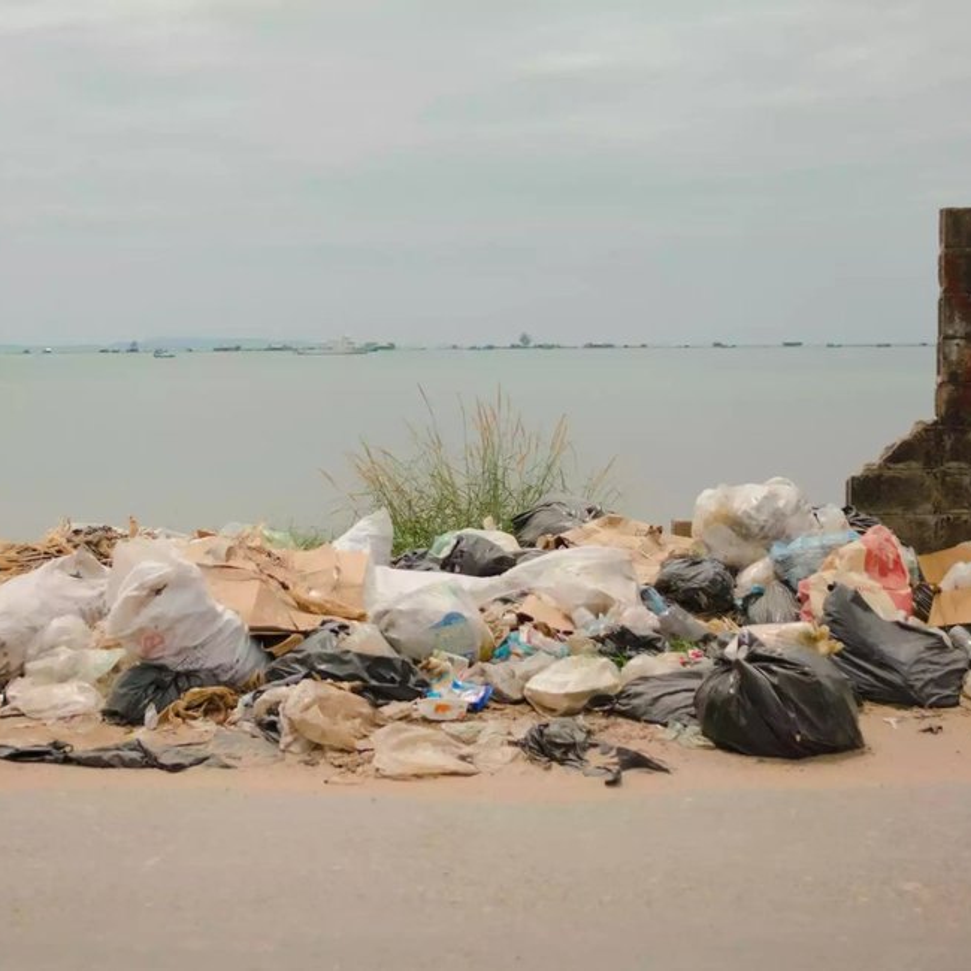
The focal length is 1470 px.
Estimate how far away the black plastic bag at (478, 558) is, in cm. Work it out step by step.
Edge pixels: (449, 548), (516, 563)
True span: about 35.2 cm
Span in the image = sqrt((516 - 449)^2 + (563 - 548)^2) = 69 px
Distance = focal length * true span / span in the image = 1470 * 35.2 / 69 = 749.9 cm
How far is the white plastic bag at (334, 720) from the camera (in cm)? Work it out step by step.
Edge pixels: (283, 699), (371, 734)
True span: about 33.7 cm
Span in the image = sqrt((371 - 283)^2 + (734 - 699)^2) = 95 px
Distance = focal length * true span / span in the image = 1470 * 33.7 / 95 = 521.5 cm
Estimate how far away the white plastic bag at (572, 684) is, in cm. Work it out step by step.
Edge pixels: (530, 704), (613, 662)
True span: about 36.1 cm
Span in the image = sqrt((613 - 530)^2 + (704 - 662)^2) = 93 px
Distance = focal length * true span / span in the image = 1470 * 36.1 / 93 = 570.6 cm
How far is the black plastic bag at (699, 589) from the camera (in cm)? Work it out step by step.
Edge pixels: (653, 585), (734, 584)
True span: about 39.6 cm
Span in the image = sqrt((734 - 653)^2 + (585 - 584)^2) = 81 px
Distance = focal length * true span / span in the image = 1470 * 39.6 / 81 = 718.7 cm
